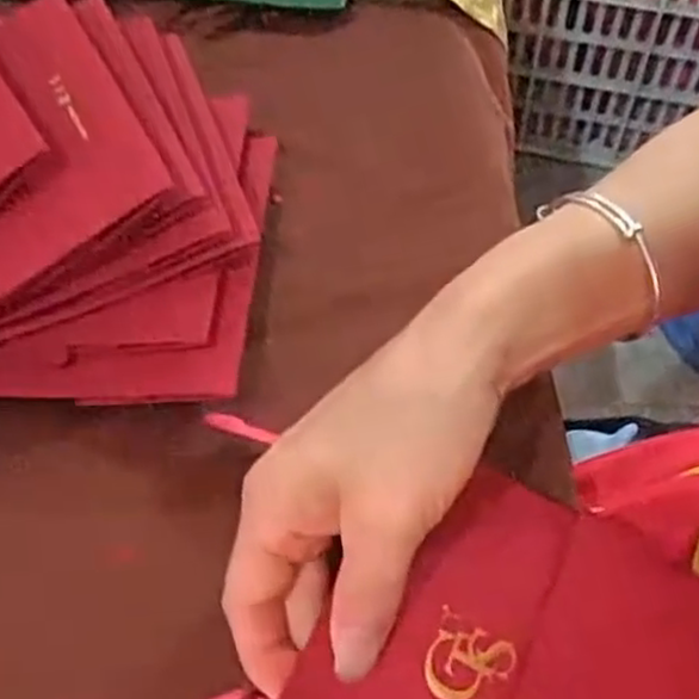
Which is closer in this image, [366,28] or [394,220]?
[394,220]

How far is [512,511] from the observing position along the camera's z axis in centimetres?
30.8

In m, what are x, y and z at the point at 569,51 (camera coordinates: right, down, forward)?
(0.257, -0.347, 0.992)

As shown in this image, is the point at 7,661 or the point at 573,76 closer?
the point at 7,661

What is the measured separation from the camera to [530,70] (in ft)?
3.33

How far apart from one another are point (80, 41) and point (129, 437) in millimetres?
175

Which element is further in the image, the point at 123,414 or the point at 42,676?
the point at 123,414

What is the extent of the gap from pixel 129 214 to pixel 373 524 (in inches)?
6.40

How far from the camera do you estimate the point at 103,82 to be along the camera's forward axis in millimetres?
370

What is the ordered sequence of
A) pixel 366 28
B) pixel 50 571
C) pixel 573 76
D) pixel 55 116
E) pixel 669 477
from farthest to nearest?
pixel 573 76, pixel 366 28, pixel 669 477, pixel 55 116, pixel 50 571

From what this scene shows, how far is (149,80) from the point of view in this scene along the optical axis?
15.16 inches

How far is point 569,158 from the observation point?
1.13m

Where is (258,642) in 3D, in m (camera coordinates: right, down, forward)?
(-0.027, 0.088, 0.262)

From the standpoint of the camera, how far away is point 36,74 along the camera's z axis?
14.63 inches

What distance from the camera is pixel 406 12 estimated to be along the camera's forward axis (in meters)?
0.49

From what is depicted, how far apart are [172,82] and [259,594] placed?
9.75 inches

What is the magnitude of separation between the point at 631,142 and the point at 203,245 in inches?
34.21

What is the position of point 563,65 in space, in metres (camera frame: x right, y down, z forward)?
(0.253, -0.335, 1.004)

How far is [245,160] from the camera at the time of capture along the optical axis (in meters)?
0.40

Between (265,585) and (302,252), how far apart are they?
7.05 inches

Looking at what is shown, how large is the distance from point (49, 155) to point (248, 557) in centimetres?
18.5

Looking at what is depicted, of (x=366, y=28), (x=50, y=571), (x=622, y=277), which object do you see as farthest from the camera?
(x=366, y=28)

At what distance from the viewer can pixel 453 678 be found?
27.5 cm
